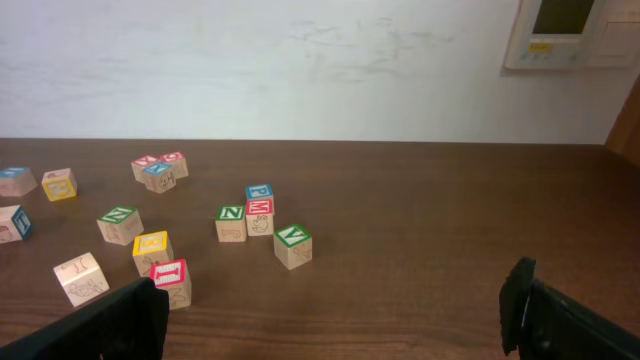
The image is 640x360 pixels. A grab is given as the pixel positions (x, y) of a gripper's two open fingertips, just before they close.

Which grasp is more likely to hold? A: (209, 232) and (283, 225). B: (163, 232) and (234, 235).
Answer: A

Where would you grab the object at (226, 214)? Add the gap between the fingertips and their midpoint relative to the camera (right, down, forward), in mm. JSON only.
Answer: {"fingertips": [[212, 223], [282, 213]], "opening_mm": 85, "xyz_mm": [-85, 48, 399]}

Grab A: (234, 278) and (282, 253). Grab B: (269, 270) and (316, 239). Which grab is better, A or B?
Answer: B

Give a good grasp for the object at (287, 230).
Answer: [[272, 265], [314, 242]]

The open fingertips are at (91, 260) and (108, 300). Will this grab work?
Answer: Yes

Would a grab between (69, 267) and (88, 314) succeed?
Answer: Yes

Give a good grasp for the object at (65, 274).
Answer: [[45, 324], [116, 255]]

